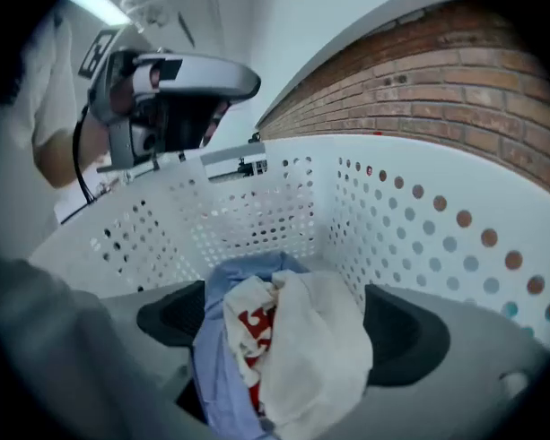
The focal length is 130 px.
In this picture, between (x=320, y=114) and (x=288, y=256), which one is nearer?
(x=288, y=256)

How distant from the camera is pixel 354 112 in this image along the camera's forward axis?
0.522 meters

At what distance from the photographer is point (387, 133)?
0.407m

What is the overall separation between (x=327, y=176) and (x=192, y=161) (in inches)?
6.56

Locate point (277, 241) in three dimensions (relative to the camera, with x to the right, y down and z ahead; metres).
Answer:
(0.004, 0.034, 0.214)

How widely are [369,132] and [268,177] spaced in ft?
2.192

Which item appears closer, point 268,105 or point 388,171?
point 388,171

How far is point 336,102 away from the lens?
1.990ft

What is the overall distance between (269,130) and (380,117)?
2518 mm

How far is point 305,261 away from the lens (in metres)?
0.242

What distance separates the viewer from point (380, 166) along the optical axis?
89 millimetres

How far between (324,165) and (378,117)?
23.27 inches

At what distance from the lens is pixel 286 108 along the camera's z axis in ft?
4.396

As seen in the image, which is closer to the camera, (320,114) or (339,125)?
(339,125)

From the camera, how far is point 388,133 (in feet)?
1.304

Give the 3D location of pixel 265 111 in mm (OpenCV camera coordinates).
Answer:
(-160, -1682, 1770)

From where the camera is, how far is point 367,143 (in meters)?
0.095

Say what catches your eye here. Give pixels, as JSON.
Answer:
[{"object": "cream garment", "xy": [316, 351]}]
